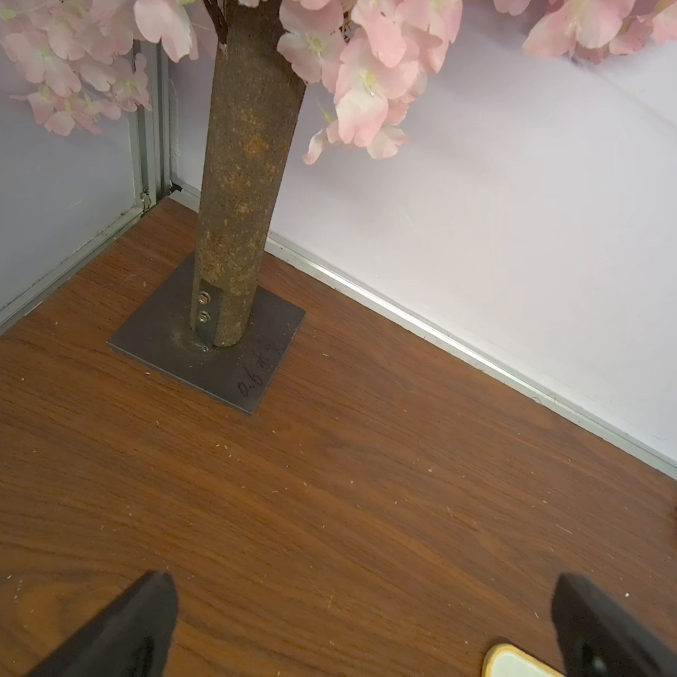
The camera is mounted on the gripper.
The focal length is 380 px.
<question>What's the remaining forward stroke to the metal base plate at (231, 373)? Reply in plain English.</question>
<answer>I'd say 26.7 cm.</answer>
<question>Quick one: fingertip distance to the tree trunk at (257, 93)? Reply in plain English.</question>
<answer>22.7 cm from the fingertips.</answer>
<question>The metal base plate sideways from the fingers: how far? Reply in plain English.</question>
<answer>My estimate is 12.9 cm to the left.</answer>
